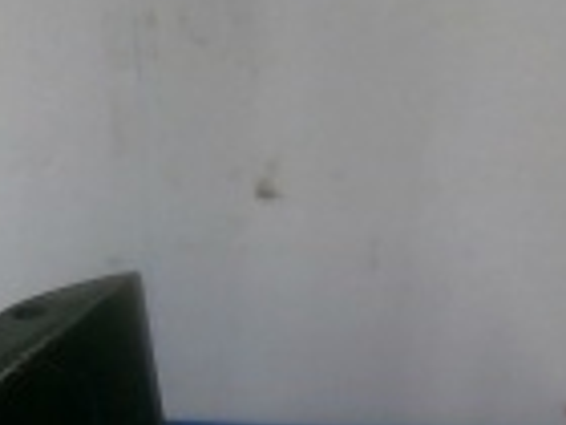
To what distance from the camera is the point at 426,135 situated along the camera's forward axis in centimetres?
29.3

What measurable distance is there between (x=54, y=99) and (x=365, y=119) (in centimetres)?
10.1

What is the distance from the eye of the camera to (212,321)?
320 mm

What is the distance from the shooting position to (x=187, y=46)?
11.91 inches

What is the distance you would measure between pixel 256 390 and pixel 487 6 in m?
0.156

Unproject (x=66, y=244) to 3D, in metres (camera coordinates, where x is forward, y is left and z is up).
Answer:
(0.324, 0.070, -0.012)

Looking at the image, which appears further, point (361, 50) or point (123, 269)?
point (123, 269)

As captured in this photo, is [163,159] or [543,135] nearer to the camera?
[543,135]

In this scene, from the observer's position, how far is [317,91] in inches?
11.69

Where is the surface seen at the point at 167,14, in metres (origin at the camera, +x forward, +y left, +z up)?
(0.301, 0.034, 0.062)

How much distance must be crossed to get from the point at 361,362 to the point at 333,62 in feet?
0.341

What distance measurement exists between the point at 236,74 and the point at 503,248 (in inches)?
4.14

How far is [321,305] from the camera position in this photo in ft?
1.023

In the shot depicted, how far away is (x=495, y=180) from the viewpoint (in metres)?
0.291

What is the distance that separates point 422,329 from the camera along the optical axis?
1.007 ft

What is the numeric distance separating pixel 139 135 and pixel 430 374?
12.7 centimetres

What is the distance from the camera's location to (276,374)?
1.051 ft

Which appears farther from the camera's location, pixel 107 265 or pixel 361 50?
pixel 107 265

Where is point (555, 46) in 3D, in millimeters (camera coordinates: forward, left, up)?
(279, -88, 55)

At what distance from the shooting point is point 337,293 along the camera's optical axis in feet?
1.016

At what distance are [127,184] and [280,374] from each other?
0.273ft
